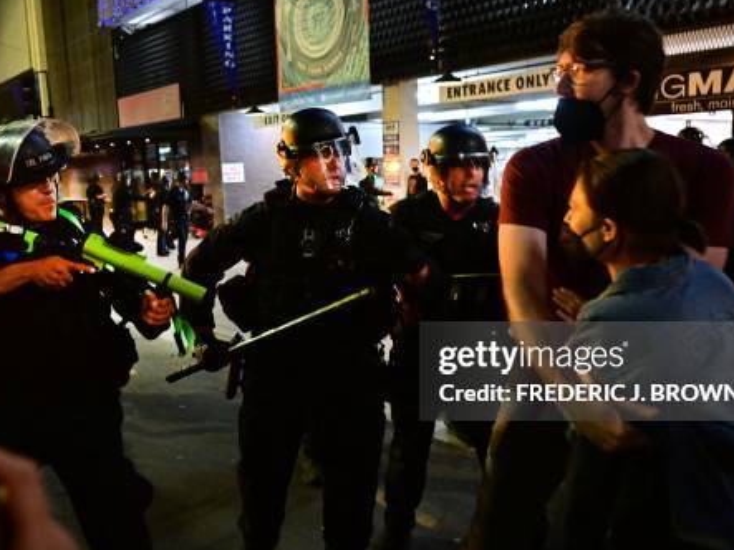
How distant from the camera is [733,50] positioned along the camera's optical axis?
370 inches

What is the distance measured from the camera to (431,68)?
41.5ft

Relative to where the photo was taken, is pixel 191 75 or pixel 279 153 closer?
pixel 279 153

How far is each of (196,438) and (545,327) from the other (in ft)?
11.4

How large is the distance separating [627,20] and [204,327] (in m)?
1.95

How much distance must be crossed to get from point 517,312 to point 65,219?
1.79m

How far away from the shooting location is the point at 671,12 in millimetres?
9536

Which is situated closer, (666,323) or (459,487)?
(666,323)

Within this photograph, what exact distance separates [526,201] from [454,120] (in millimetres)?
17569

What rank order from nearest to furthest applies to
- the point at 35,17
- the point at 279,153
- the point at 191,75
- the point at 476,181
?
the point at 279,153 → the point at 476,181 → the point at 191,75 → the point at 35,17

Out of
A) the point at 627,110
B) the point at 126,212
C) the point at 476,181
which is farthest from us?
the point at 126,212

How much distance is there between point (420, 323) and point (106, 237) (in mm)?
1520

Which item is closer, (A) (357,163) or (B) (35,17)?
(A) (357,163)

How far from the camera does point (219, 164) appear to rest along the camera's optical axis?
1871 cm

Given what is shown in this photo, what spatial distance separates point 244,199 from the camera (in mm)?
19139

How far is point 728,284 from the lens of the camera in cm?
182

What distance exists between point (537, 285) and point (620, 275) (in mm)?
431

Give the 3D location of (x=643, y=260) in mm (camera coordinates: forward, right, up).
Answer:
(1814, 685, 35)

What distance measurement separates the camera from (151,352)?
25.4 feet

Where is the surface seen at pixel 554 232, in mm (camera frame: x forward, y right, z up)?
(2270, 584, 132)

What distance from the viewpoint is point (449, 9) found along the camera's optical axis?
12312 mm

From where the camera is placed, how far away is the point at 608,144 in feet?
7.39

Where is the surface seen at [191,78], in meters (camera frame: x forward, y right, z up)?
(18.68, -4.65, 5.20)
